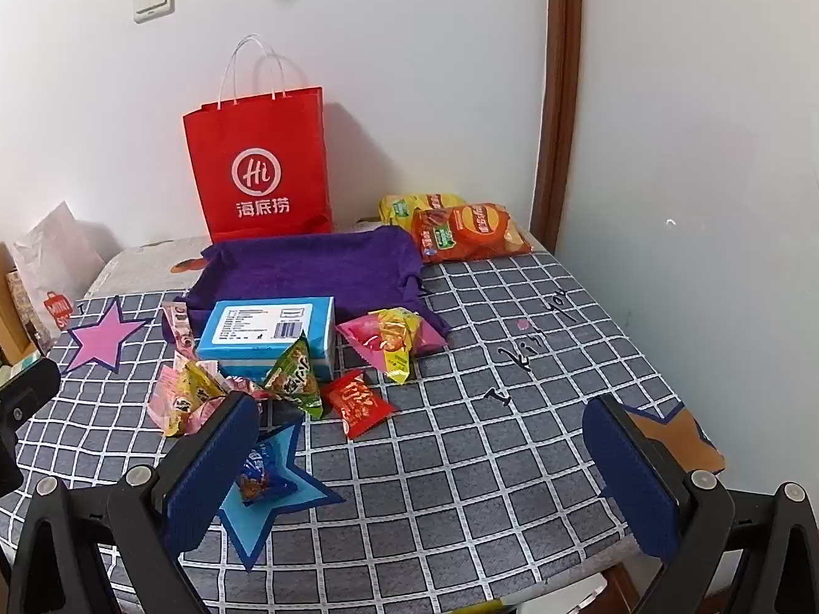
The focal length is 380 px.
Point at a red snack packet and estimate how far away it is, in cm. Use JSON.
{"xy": [360, 407], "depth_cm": 36.9}
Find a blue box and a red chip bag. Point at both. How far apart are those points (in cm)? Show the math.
Blue box: at (246, 335), depth ≈ 39.2 cm
Red chip bag: at (474, 232), depth ≈ 62.8 cm
Offset across the image ≈ 31.7 cm
Depth offset = 62.8 - 39.2 = 23.6 cm
Straight-line distance = √(offset across the image² + depth offset²) = √(31.7² + 23.6²) = 39.5 cm
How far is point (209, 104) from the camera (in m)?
0.569
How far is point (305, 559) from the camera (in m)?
0.245
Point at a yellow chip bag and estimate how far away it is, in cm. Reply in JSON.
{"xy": [398, 209], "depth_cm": 68.5}
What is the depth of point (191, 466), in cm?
6.9
